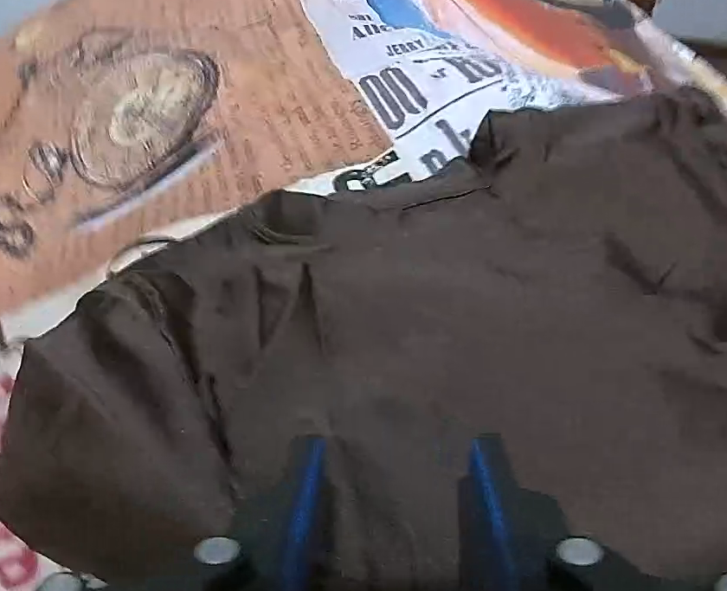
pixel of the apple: No apple in this image
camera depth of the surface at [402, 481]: 13.9 centimetres
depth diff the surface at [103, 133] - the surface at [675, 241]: 16.0 centimetres
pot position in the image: Not in view
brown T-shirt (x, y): [526, 315]
